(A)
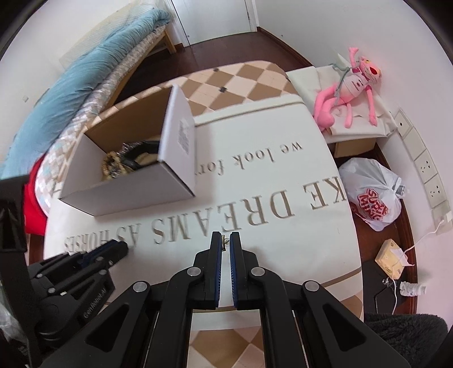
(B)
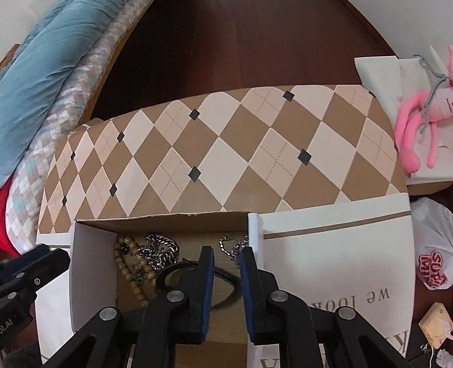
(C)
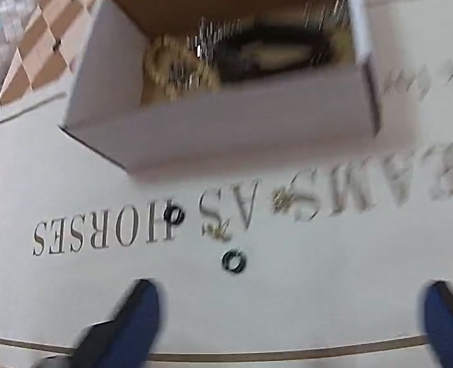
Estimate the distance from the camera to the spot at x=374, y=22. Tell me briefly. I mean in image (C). Around 246 mm.
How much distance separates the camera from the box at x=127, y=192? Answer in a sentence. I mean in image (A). Its depth is about 159 mm.
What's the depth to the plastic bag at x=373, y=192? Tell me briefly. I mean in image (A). About 387 mm from the camera.
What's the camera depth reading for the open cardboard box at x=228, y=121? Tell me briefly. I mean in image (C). Roughly 214 mm from the viewpoint.
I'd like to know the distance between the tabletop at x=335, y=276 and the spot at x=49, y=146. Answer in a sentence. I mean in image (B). My estimate is 568 mm.
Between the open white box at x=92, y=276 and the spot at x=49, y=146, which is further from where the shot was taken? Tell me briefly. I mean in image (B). Looks like the spot at x=49, y=146.
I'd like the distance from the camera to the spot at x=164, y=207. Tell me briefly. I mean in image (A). Roughly 192 mm.
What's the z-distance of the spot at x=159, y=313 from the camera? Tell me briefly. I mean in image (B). Estimated at 61 mm.
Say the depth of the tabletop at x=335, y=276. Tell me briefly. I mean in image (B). 174 mm.
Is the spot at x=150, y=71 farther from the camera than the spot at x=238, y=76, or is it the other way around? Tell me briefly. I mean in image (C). The spot at x=150, y=71.
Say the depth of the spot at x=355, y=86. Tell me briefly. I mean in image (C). About 176 mm from the camera.
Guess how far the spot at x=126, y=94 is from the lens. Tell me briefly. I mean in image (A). Depth: 1303 mm.
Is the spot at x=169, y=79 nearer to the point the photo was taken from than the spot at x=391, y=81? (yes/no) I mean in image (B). no
